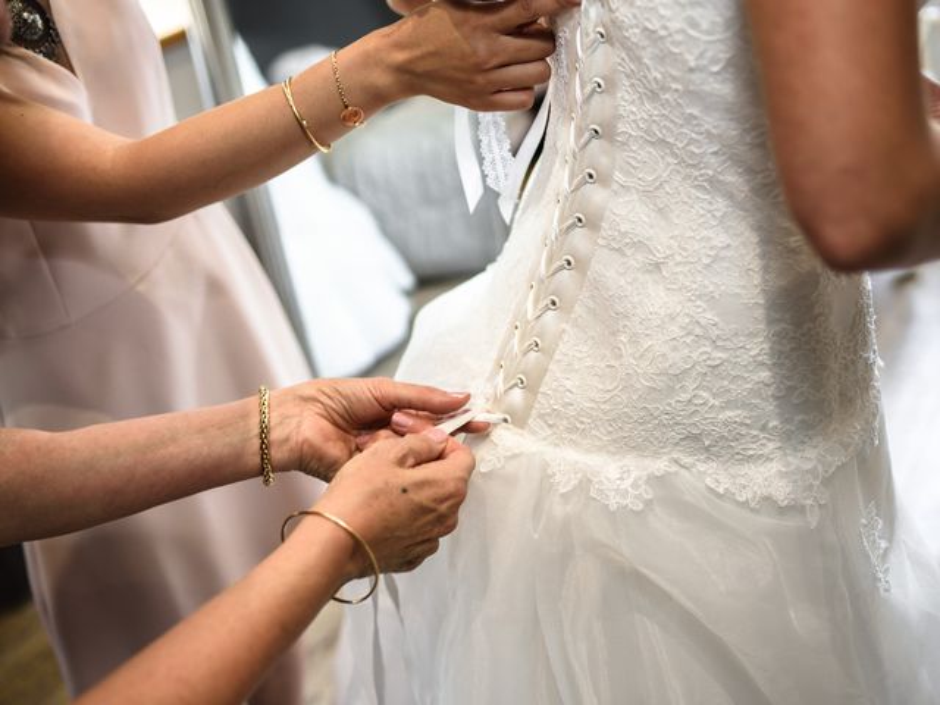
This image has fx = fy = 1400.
the point at (97, 557) behind the gold bracelet at (265, 436) (depth) (metres): 0.237
the point at (222, 366) compared to the point at (373, 82), nearer: point at (373, 82)
the point at (5, 351) depth (metres): 1.088
Euclidean the point at (5, 351)–the gold bracelet at (265, 436) (metres): 0.311
